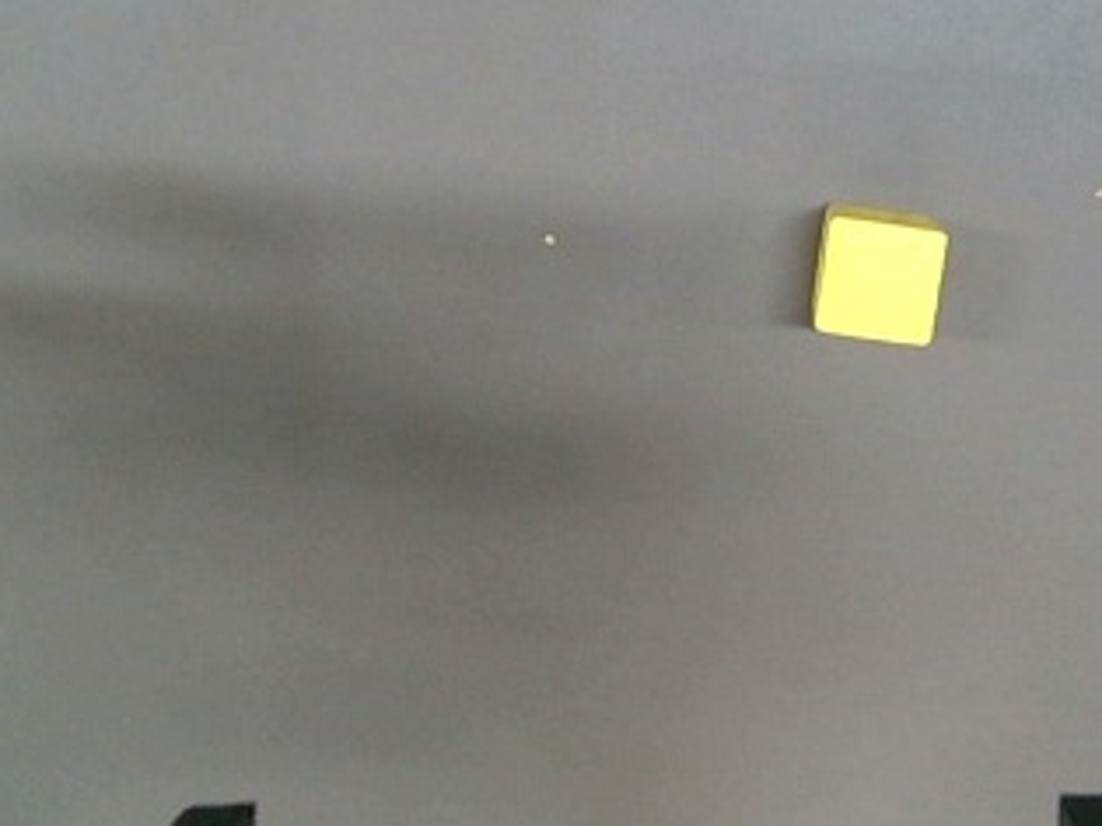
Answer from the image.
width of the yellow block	2 inches
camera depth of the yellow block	22 inches
